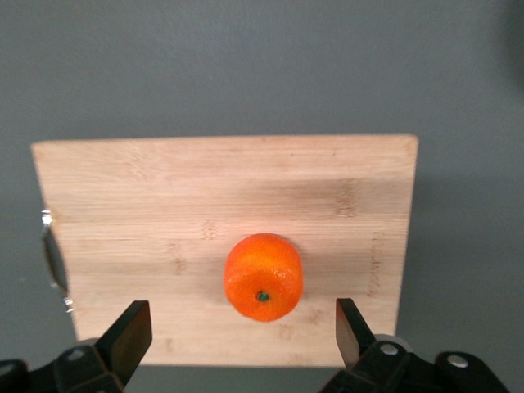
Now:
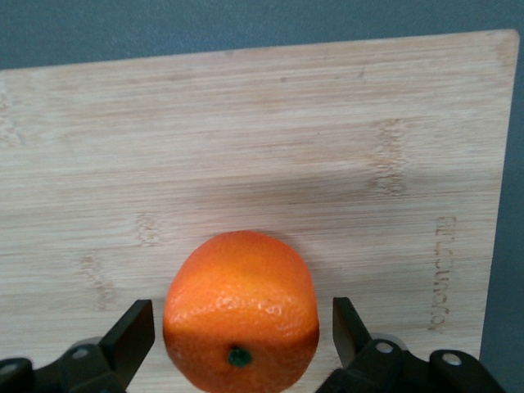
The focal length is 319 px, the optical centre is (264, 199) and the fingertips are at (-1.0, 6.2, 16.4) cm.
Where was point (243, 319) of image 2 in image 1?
[266, 278]
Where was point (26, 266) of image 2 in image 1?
[136, 247]
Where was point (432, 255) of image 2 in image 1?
[370, 252]
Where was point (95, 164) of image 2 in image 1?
[183, 193]
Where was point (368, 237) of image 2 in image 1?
[334, 241]
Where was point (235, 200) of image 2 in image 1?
[261, 216]
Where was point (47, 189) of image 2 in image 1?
[155, 204]
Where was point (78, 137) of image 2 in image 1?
[176, 177]
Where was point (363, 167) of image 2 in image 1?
[333, 202]
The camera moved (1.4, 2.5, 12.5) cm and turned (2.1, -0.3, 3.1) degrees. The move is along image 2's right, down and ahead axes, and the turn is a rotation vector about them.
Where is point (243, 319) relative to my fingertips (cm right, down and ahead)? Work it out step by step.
Same point in image 1: (266, 278)
Lens distortion: small
Corrected for the turn = (266, 278) rotated by (-2.1, 0.3, -3.1) degrees = (272, 290)
Disparity in x = 272 - 243 = 29 px
Pixels from centre = 272 - 264 = 8 px
Depth = (focal length * move right - pixels from centre * move ahead) / disparity = (319 * 1.4 - 8 * 12.5) / 29 = (446.6 - 100) / 29 = 346.6 / 29 = 12.0 cm
Right of the camera = (x - centre x) * depth / focal length = (243 - 264) * 12.0 / 319 = -0.8 cm
Down from the camera = (y - centre y) * depth / focal length = (319 - 199) * 12.0 / 319 = 4.5 cm
Offset = (right, down, depth) - fingertips = (-0.8, 4.5, 12.0) - (-1.0, 6.2, 16.4) = (0.2, -1.7, -4.4) cm
Is that point where the fingertips would close? no
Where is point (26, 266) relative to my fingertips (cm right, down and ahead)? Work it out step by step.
Same point in image 1: (136, 247)
Lens distortion: small
Corrected for the turn = (136, 247) rotated by (-2.1, 0.3, -3.1) degrees = (140, 266)
Disparity in x = 140 - 26 = 114 px
Pixels from centre = 140 - 264 = -124 px
Depth = (focal length * move right - pixels from centre * move ahead) / disparity = (319 * 1.4 - (-124) * 12.5) / 114 = (446.6 - (-1550)) / 114 = 1996.6 / 114 = 17.5 cm
Right of the camera = (x - centre x) * depth / focal length = (26 - 264) * 17.5 / 319 = -13.1 cm
Down from the camera = (y - centre y) * depth / focal length = (266 - 199) * 17.5 / 319 = 3.7 cm
Offset = (right, down, depth) - fingertips = (-13.1, 3.7, 17.5) - (-1.0, 6.2, 16.4) = (-12.1, -2.5, 1.1) cm
Is that point where the fingertips would close? no
